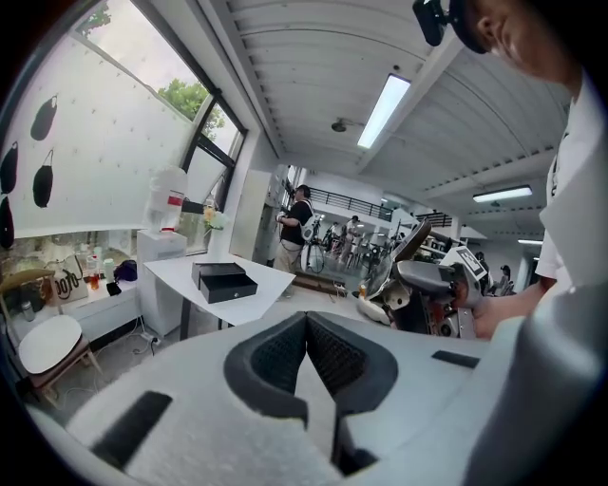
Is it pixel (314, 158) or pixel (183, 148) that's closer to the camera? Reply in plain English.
In the depth comparison of pixel (314, 158) and pixel (183, 148), the closer one is pixel (183, 148).

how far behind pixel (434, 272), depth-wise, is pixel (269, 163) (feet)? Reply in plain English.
The distance from the camera to pixel (269, 163) exceeds that to pixel (434, 272) by 8.8ft.

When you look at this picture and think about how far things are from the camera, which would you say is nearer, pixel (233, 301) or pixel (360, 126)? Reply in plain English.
Between pixel (233, 301) and pixel (360, 126), the lens is nearest to pixel (233, 301).

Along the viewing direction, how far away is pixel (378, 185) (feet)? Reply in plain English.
From the look of it, pixel (378, 185) is 10.3ft from the camera.

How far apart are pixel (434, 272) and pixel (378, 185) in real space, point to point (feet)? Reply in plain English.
The straight-line distance between pixel (434, 272) and pixel (378, 185) is 12.1ft.

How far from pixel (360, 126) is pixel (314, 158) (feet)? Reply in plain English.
As the crow flies, pixel (314, 158) to pixel (360, 126) is 4.9ft.

